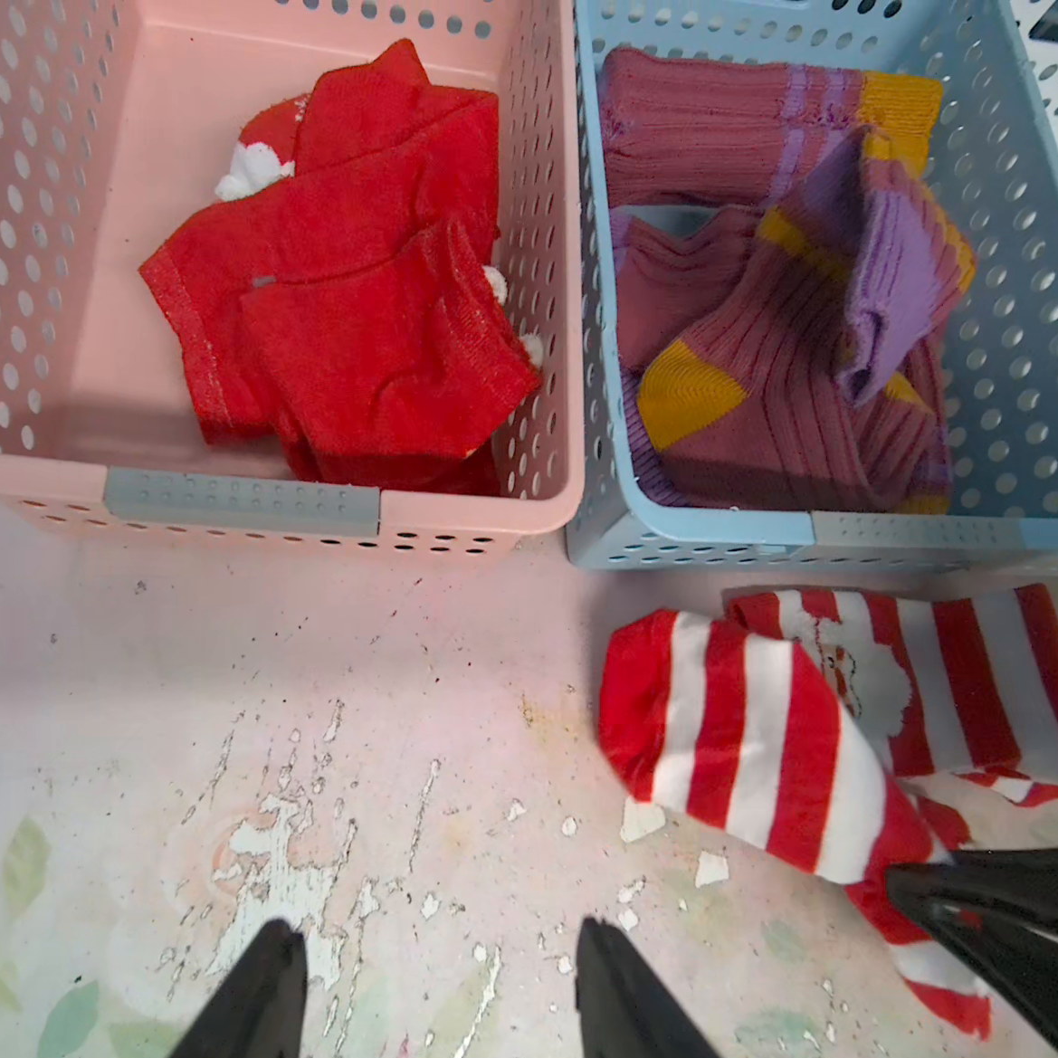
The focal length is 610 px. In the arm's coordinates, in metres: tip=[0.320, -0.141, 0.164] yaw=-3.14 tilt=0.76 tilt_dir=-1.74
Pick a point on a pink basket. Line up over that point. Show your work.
Pink basket: pixel (241, 500)
Where the gripper would land: (382, 827)
Error right in the picture ≈ -0.050 m
Error up in the picture ≈ 0.092 m
Picture right, in the arm's axes = (cos(yaw), sin(yaw)) = (cos(-3.14), sin(-3.14)) = (-1.000, -0.002)
Picture up, in the arm's axes = (-sin(yaw), cos(yaw)) = (0.002, -1.000)
Move = error right × picture right + error up × picture up = -0.050 × (-1.000, -0.002) + 0.092 × (0.002, -1.000) = (0.050, -0.092) m
Target = tip + move = (0.320, -0.141) + (0.050, -0.092) = (0.370, -0.233) m
Distance to move = √(0.050² + (-0.092)²) = 0.105 m
Already lined up (within 0.02 m)? 0.105 ≥ 0.02, so no
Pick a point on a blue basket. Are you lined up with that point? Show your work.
Blue basket: pixel (908, 540)
Where the gripper would land: (382, 827)
Error right in the picture ≈ 0.169 m
Error up in the picture ≈ 0.090 m
Picture right, in the arm's axes = (cos(yaw), sin(yaw)) = (cos(-3.14), sin(-3.14)) = (-1.000, -0.002)
Picture up, in the arm's axes = (-sin(yaw), cos(yaw)) = (0.002, -1.000)
Move = error right × picture right + error up × picture up = 0.169 × (-1.000, -0.002) + 0.090 × (0.002, -1.000) = (-0.169, -0.090) m
Target = tip + move = (0.320, -0.141) + (-0.169, -0.090) = (0.151, -0.231) m
Distance to move = √((-0.169)² + (-0.090)²) = 0.191 m
Lined up (within 0.02 m)? 0.191 ≥ 0.02, so no
